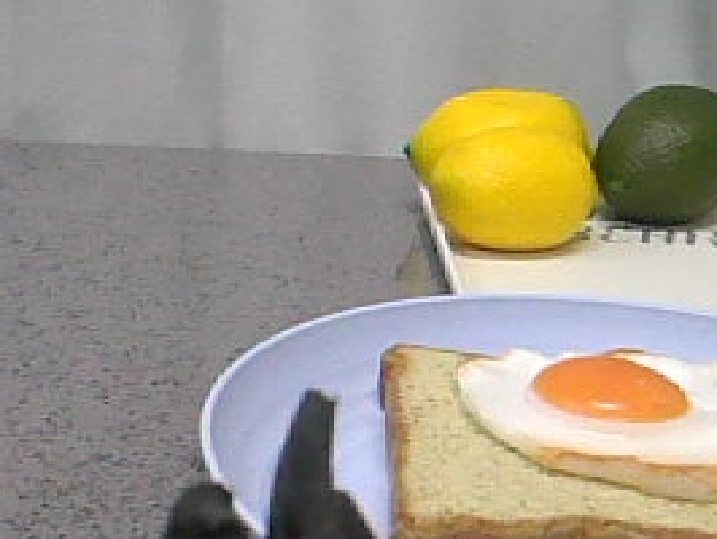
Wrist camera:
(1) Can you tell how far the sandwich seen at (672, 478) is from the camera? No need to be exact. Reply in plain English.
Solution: 13 inches.
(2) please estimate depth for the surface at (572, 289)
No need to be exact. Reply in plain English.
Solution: Close to 22 inches.
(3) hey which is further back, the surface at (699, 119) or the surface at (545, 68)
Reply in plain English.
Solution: The more distant is the surface at (545, 68).
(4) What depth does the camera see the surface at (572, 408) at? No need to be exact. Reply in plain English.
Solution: 14 inches.
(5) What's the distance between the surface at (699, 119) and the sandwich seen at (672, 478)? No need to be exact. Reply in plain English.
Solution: About 14 inches apart.
